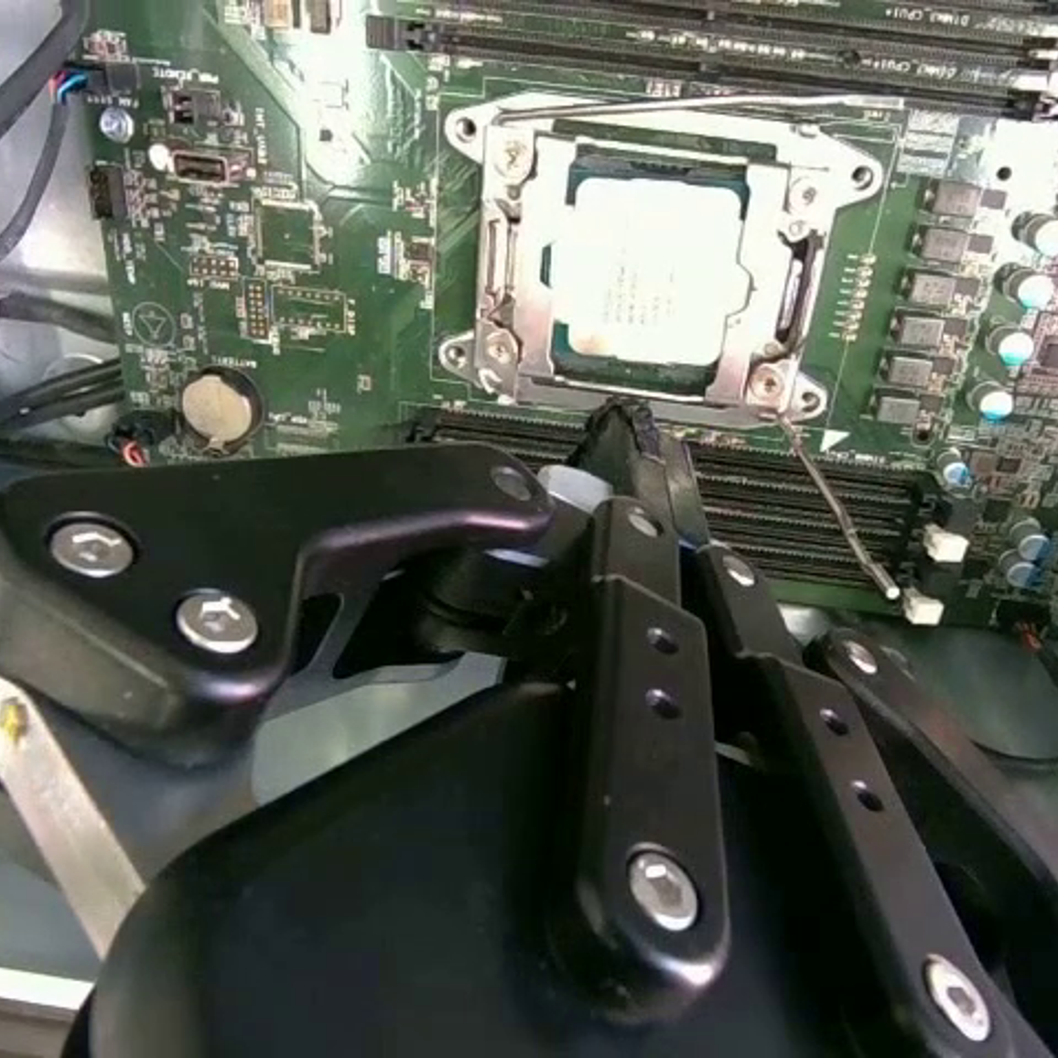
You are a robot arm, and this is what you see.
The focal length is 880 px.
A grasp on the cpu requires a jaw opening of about 1.9 inches.
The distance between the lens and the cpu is 8.4 inches.
